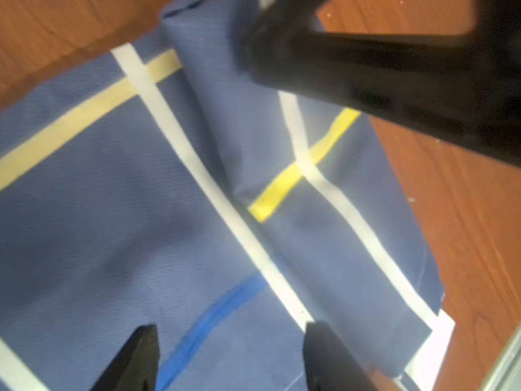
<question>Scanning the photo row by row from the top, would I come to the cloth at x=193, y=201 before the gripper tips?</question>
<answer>yes</answer>
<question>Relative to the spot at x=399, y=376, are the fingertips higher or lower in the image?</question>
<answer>higher</answer>
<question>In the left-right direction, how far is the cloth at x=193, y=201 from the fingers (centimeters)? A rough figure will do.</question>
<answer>left by 2 cm</answer>
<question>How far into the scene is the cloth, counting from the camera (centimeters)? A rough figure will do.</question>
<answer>15 cm</answer>
